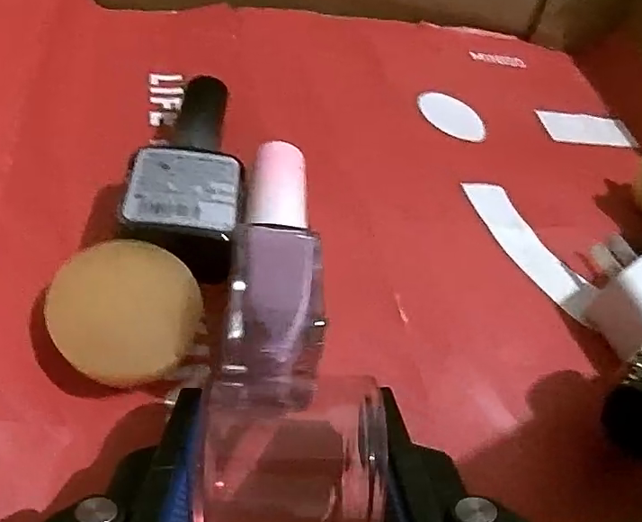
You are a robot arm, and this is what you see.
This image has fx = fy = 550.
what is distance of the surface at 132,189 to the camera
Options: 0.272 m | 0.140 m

0.140 m

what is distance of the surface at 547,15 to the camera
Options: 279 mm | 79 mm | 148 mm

279 mm

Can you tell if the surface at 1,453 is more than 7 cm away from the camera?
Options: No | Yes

Yes

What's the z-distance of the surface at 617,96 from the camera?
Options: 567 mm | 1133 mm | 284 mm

284 mm

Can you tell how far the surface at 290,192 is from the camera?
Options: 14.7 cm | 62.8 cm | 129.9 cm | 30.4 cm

14.7 cm

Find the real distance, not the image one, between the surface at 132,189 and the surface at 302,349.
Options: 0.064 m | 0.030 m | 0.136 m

0.064 m

